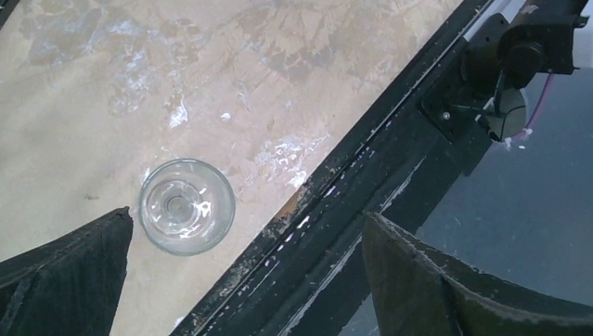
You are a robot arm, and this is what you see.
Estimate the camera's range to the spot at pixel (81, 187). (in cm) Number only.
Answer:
34.9
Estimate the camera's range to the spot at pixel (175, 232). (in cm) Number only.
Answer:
36.8
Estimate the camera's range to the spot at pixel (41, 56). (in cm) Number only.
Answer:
34.5
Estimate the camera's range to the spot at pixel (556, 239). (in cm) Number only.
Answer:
55.9
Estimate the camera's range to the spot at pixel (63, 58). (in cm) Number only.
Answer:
35.2
